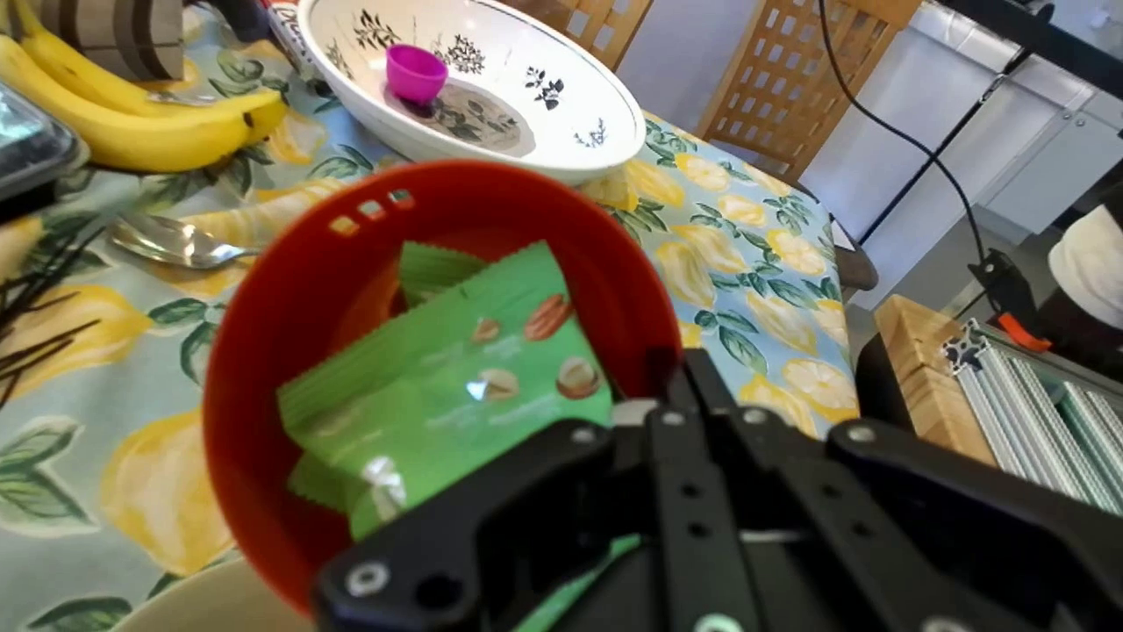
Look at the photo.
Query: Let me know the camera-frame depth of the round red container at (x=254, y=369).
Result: 158 millimetres.
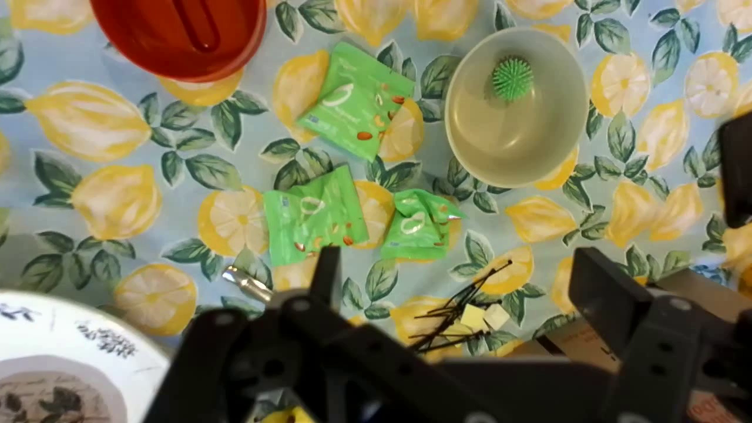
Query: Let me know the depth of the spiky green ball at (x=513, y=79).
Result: 420 millimetres.
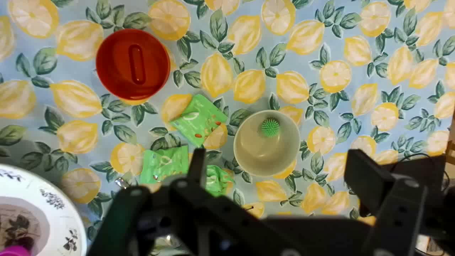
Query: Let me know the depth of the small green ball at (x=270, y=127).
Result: 567 millimetres.
